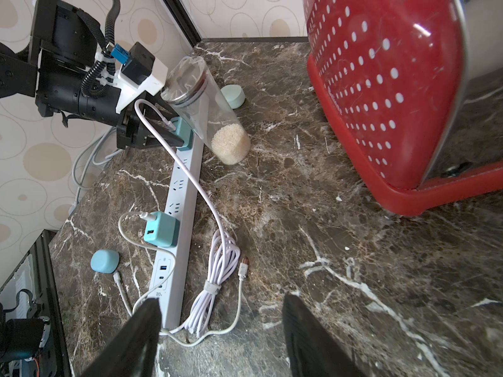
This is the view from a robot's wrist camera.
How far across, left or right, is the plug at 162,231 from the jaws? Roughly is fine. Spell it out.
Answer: eight centimetres left
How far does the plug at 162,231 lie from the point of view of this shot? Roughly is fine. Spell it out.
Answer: twenty-nine centimetres
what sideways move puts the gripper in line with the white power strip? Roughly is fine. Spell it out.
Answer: seven centimetres left
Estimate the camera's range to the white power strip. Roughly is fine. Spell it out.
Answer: thirty-five centimetres
